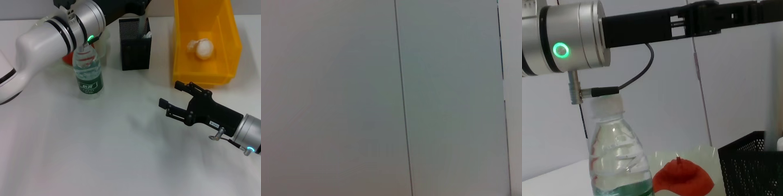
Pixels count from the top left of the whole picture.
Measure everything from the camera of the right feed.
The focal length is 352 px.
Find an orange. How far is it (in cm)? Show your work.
Pixel: (683, 181)
Endpoints: (657, 172), (713, 182)
Size in pixels = sqrt((713 - 657)**2 + (182 - 172)**2) = 57 px
Actual size ~ 7.3 cm
Distance from the camera = focal length * actual size / size in pixels = 352 * 7.3 / 57 = 45.1 cm
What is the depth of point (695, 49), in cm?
60.6
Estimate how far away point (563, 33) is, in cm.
30.6
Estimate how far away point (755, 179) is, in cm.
30.8
